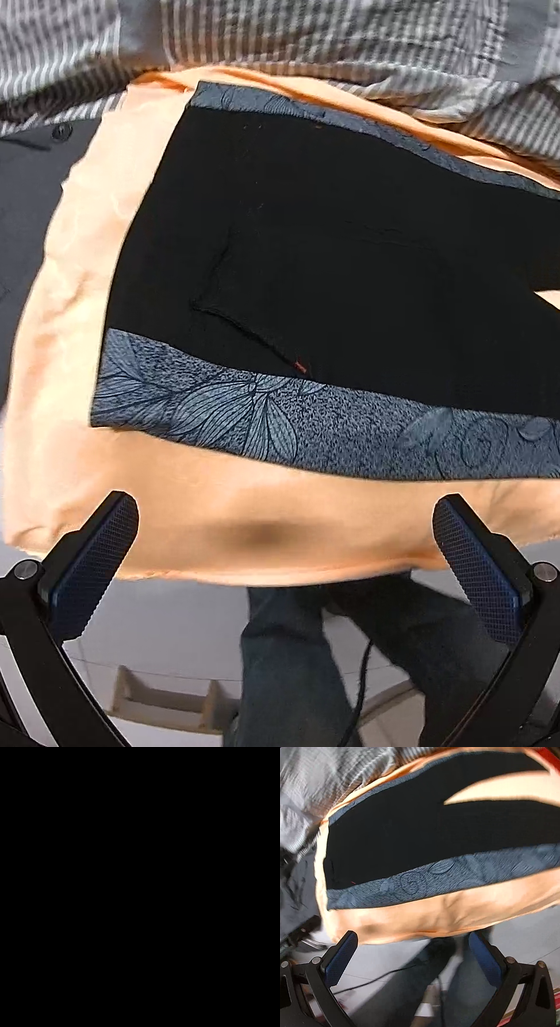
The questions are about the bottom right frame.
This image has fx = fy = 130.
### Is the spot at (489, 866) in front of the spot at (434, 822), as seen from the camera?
Yes

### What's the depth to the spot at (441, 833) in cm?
23.5 cm

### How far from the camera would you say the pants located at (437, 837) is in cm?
23.8 cm

